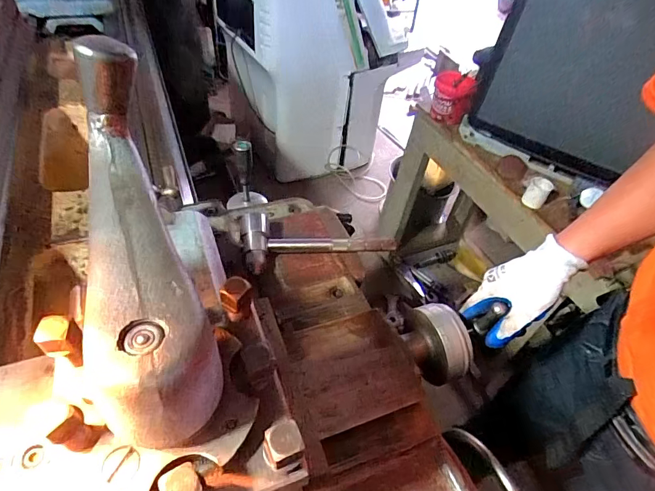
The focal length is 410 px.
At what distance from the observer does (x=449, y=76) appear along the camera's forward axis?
124.2 cm

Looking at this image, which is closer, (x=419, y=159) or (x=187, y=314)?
(x=187, y=314)

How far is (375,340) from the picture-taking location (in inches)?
19.32

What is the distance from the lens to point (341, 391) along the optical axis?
442 mm

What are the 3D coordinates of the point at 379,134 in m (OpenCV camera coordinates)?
(0.289, -0.613, 2.274)

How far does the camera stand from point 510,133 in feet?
4.15

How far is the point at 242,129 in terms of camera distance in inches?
84.04

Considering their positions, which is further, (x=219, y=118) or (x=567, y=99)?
(x=219, y=118)

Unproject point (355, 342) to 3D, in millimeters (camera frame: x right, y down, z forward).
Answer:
(33, 115, 488)

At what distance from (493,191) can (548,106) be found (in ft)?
1.12

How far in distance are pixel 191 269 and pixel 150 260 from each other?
21.2 centimetres

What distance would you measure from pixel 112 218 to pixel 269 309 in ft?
0.85

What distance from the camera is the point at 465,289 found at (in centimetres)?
182.4

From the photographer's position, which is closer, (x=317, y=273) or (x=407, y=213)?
(x=317, y=273)

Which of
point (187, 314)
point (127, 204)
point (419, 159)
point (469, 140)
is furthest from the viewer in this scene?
point (419, 159)

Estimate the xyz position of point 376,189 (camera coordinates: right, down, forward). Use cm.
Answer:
(26.5, -30.5, 221.7)

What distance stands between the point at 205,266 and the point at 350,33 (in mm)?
1727

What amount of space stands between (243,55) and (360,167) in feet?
2.65

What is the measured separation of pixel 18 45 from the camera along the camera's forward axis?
1212mm

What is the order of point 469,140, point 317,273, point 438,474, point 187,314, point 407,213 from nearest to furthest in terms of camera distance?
1. point 187,314
2. point 438,474
3. point 317,273
4. point 469,140
5. point 407,213

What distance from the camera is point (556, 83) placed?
4.057ft

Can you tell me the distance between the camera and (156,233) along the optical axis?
0.24 metres

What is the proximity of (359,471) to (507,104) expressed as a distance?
1.14m
